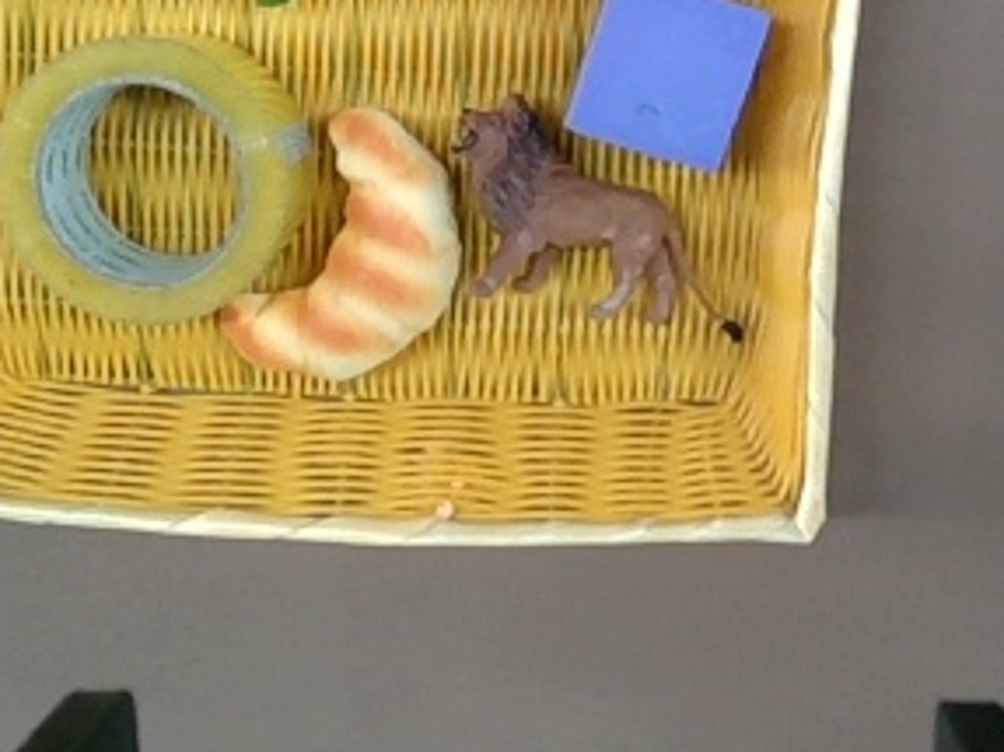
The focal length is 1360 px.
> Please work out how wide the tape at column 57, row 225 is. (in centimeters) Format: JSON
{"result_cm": 11.6}
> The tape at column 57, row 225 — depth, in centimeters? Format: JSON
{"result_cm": 52.2}
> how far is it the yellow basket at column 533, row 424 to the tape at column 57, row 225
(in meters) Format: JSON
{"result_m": 0.205}
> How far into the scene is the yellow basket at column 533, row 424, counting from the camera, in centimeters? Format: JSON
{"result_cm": 57.2}
